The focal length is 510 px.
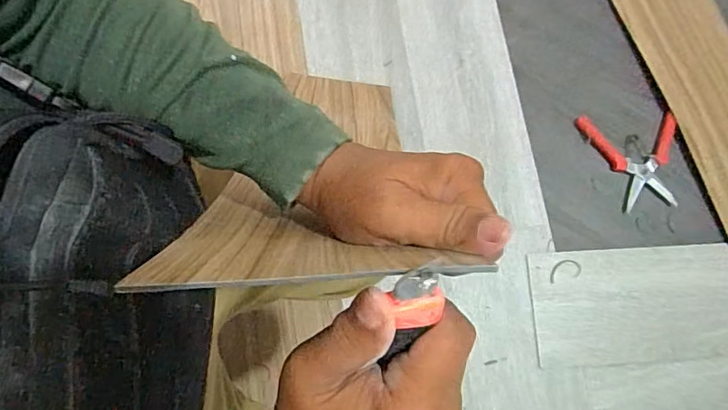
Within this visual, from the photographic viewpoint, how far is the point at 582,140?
0.732 meters

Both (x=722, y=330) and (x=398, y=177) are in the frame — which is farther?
(x=722, y=330)

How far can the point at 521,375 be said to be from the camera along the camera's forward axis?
672mm

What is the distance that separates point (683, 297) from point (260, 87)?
0.662 m

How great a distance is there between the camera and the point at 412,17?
30.51 inches

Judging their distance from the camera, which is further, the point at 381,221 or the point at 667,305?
the point at 667,305

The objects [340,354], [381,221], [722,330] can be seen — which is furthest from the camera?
[722,330]

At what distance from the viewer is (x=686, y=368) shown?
2.207ft

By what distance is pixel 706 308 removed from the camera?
68.7 centimetres

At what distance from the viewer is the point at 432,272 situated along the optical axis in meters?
0.205

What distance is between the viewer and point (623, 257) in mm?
703

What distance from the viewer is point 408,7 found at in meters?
0.778

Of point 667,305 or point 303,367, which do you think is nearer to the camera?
point 303,367

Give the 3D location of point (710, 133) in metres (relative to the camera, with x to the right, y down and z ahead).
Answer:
(0.498, -0.103, 0.737)

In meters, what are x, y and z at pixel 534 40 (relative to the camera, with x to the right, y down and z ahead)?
(0.254, -0.246, 0.765)

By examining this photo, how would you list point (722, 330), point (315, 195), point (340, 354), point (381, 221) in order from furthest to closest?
point (722, 330), point (315, 195), point (381, 221), point (340, 354)

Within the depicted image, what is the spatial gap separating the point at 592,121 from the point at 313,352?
2.111ft

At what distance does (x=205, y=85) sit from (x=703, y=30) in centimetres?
80.2

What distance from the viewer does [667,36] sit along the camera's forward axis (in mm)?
764

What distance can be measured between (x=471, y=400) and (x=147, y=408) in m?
0.499

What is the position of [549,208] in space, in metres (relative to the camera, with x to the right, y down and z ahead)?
(0.261, 0.004, 0.721)

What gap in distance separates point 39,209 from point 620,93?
748 mm

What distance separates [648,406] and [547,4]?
0.586 meters
